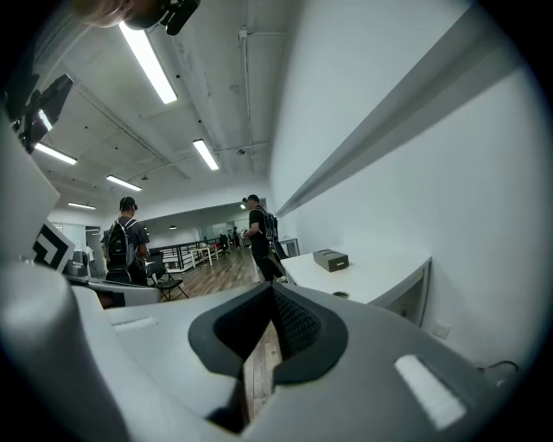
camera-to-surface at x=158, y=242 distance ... 4.55 m
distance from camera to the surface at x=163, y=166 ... 2.80 m
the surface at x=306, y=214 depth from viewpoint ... 2.07 m
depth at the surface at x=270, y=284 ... 0.10 m
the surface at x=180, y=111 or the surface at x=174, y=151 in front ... The surface at x=180, y=111
